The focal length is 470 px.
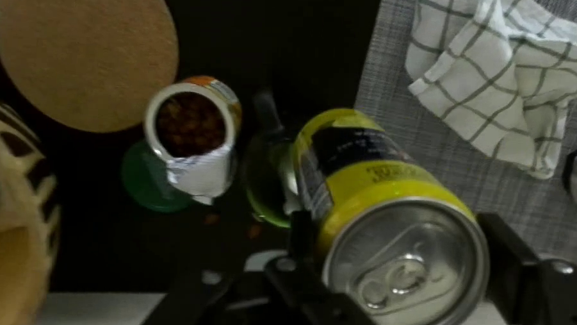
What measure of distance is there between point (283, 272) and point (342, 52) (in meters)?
0.39

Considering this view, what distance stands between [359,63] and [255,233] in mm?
227

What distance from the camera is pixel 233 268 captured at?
1.866 feet

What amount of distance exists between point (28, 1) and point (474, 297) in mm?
500

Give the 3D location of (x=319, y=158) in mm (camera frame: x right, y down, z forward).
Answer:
(13, -1, 195)

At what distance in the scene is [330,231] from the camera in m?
0.14

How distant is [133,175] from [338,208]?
0.43 m

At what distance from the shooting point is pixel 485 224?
0.495 feet

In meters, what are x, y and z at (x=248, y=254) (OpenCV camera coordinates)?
(-0.048, 0.110, 0.561)

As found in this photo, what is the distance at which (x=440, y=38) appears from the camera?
423 millimetres

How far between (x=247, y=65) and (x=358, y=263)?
1.235 ft

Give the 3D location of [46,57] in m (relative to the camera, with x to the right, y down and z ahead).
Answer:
(-0.247, -0.107, 0.496)

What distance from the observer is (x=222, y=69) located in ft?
1.62

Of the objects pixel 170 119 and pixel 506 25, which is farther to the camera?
pixel 170 119

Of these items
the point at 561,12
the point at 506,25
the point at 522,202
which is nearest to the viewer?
the point at 506,25

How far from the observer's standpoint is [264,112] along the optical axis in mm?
422

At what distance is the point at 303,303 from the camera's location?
0.10m

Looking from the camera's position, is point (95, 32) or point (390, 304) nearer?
point (390, 304)

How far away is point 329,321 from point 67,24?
48.5cm

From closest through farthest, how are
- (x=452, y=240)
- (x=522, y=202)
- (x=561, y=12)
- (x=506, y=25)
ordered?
(x=452, y=240)
(x=506, y=25)
(x=561, y=12)
(x=522, y=202)

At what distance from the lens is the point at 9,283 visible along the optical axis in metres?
0.49

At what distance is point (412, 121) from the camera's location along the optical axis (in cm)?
49.6
